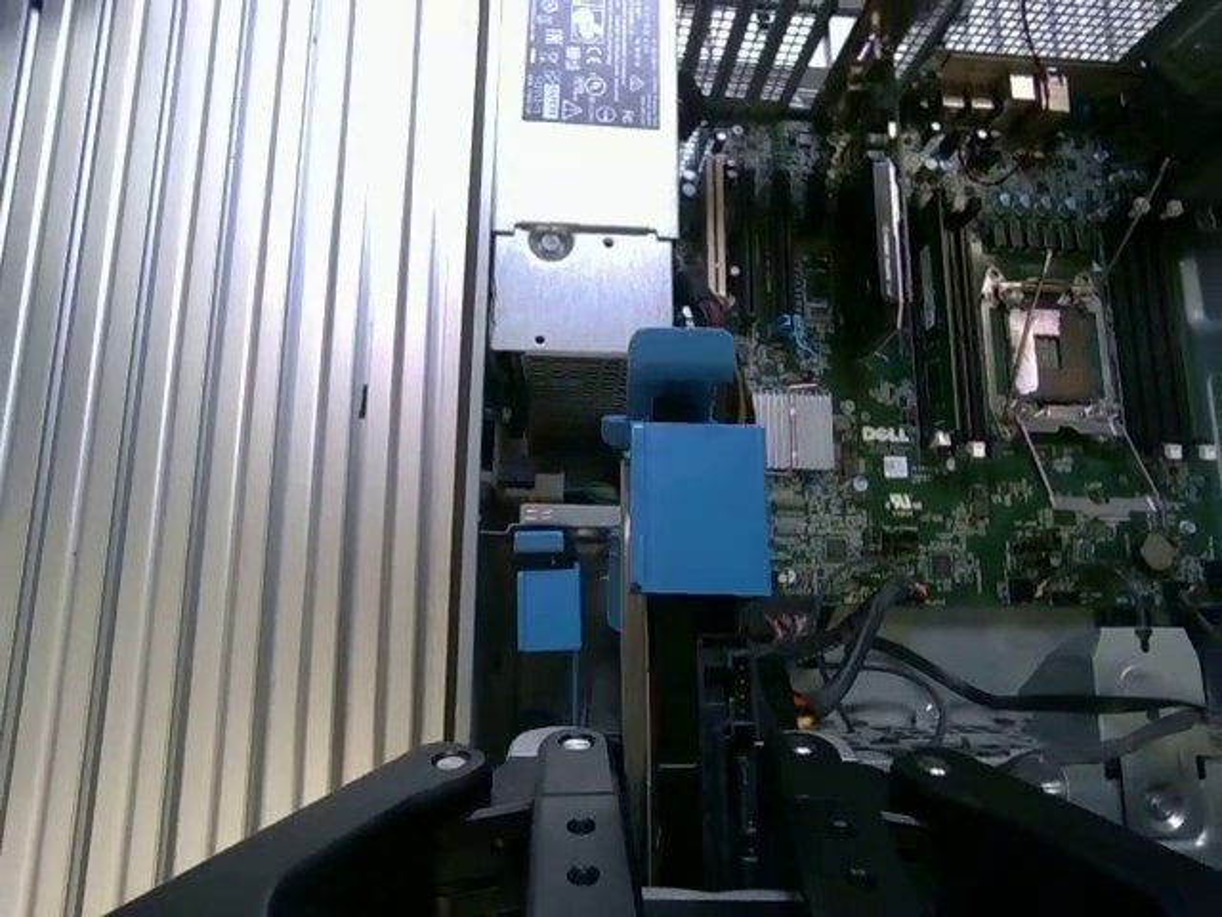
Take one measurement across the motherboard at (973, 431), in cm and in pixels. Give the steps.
Physical span ≈ 27.9 cm
Opposite edges: (909, 133), (1011, 603)
Span in pixels = √((1011 − 909)² + (603 − 133)²) = 481 px
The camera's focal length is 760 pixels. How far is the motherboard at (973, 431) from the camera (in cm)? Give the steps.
Distance = focal length × physical span ÷ span in pixels = 760 × 27.9 ÷ 481 = 44.1 cm
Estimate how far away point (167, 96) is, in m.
0.42
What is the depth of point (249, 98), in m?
0.43
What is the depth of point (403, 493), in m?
0.40
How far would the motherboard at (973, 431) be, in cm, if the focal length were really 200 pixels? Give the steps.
Distance = focal length × physical span ÷ span in pixels = 200 × 27.9 ÷ 481 = 11.6 cm
